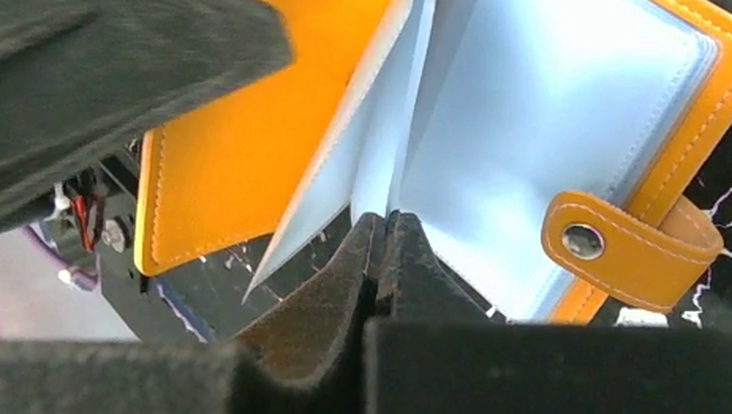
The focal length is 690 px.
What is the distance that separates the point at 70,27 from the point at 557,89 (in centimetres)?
9.9

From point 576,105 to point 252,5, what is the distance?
0.074m

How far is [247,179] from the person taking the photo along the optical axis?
172 mm

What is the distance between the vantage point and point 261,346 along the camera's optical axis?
0.077 metres

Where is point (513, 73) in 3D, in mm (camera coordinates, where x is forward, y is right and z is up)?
(156, 34, 31)

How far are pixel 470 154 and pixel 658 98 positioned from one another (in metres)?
0.048

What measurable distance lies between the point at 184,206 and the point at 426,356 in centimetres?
14.1

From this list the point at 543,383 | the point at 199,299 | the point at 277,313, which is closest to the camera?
the point at 543,383

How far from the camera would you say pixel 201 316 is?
0.368 metres

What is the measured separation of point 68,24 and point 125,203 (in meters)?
0.281

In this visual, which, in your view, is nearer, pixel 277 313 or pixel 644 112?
pixel 277 313

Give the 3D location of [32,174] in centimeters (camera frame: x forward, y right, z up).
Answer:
(12.3, -5.8, 0.6)

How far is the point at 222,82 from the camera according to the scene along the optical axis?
129mm

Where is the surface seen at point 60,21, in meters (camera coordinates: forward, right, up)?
(0.114, -0.050, 0.030)

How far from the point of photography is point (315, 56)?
0.158 meters

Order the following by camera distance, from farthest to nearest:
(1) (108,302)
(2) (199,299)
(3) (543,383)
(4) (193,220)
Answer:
(1) (108,302) > (2) (199,299) > (4) (193,220) > (3) (543,383)

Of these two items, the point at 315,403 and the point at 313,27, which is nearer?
the point at 315,403

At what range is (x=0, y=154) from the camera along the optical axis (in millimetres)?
123

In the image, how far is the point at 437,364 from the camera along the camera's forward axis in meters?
0.033

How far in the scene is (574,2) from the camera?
0.465 ft

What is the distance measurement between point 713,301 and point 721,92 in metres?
0.053

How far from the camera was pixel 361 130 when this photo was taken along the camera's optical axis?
0.522 feet

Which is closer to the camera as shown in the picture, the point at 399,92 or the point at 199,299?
the point at 399,92
